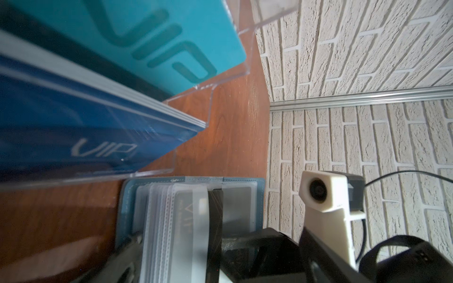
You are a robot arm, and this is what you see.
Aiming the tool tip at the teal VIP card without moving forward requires 0.01 metres to the left and 0.09 metres up.
